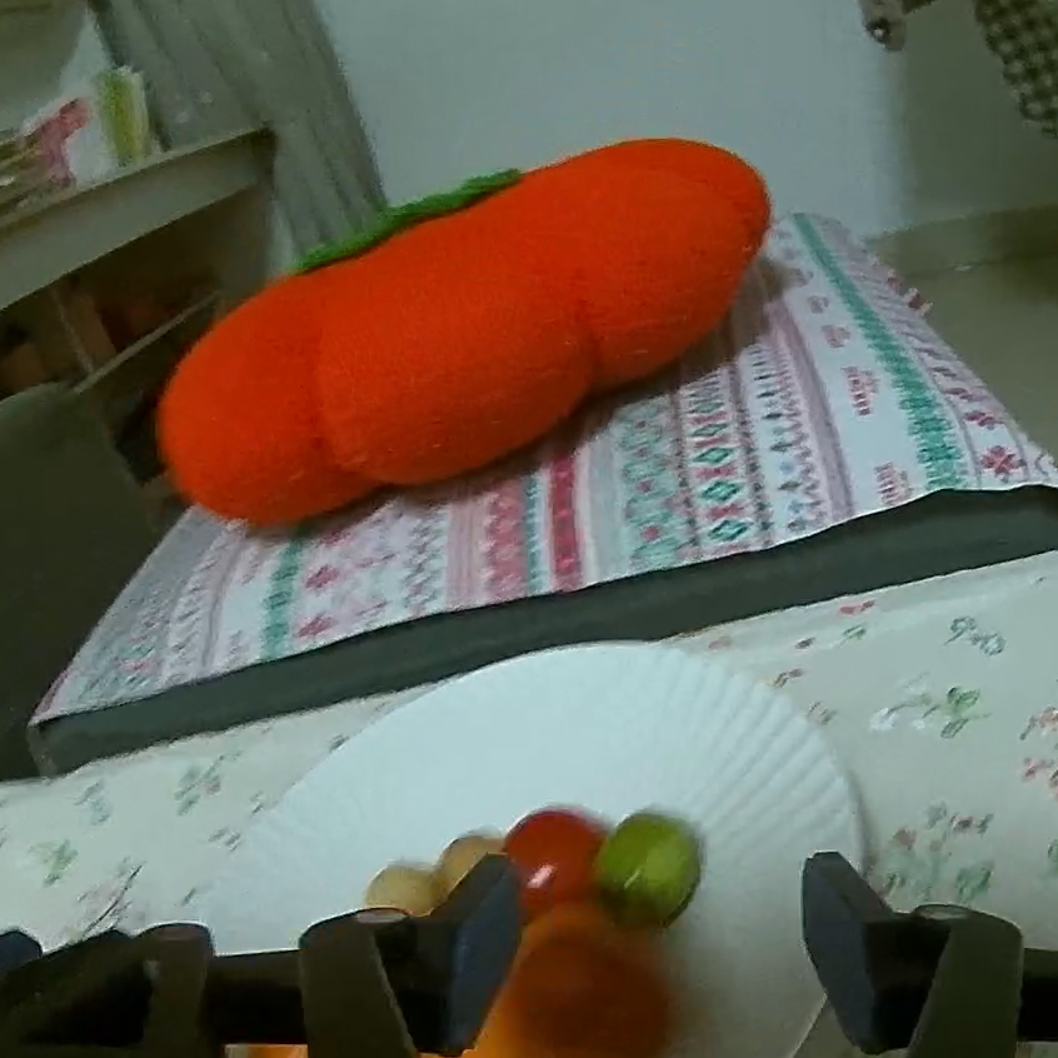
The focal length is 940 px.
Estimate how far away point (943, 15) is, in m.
1.364
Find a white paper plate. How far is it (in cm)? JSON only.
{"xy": [608, 730], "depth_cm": 31.0}
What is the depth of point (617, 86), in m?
1.542
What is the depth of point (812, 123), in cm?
154.6
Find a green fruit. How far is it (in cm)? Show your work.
Position in the image: (650, 859)
Edge pixels: (599, 851), (693, 890)
Apparent size = sqrt((693 - 599)^2 + (890 - 851)^2) = 102 px
Real size ≈ 2.8 cm
Depth = focal length * real size / apparent size = 940 * 2.8 / 102 = 25.8 cm
